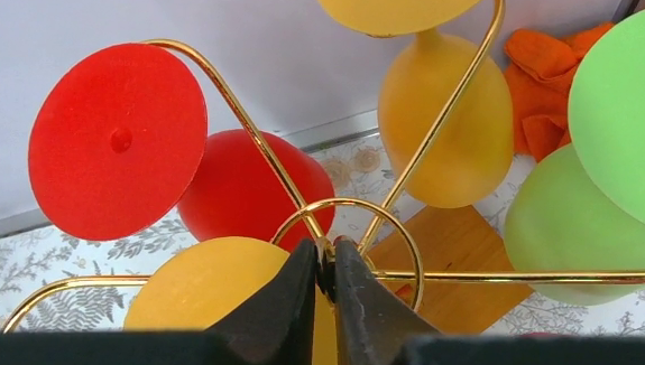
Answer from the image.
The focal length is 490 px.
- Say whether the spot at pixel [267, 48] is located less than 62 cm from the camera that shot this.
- Yes
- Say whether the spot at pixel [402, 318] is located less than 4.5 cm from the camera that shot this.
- No
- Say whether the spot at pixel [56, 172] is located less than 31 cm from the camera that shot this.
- Yes
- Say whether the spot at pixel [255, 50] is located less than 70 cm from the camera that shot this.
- Yes
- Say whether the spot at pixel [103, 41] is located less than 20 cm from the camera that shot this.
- No
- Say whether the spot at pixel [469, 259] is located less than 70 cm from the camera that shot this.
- Yes
